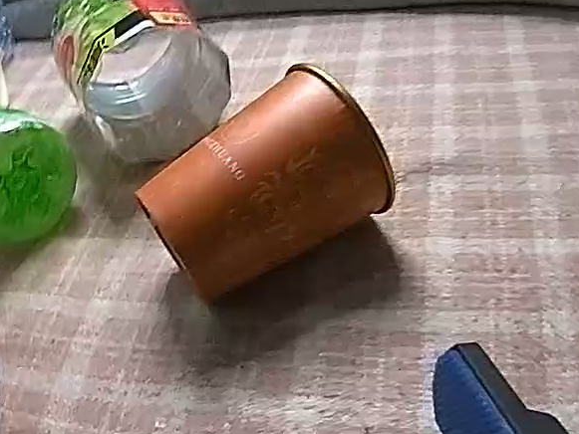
### Give your best guess for how wide the cup seen at (x=296, y=165) is. Answer in a sentence.
I'd put it at 2.3 in.

### I'm curious how long the cup seen at (x=296, y=165) is. Tell me briefly.
Estimated 3.4 in.

### Tell me the distance from the camera to the cup seen at (x=296, y=165). Tell me briefly.
About 8.6 in from the camera.

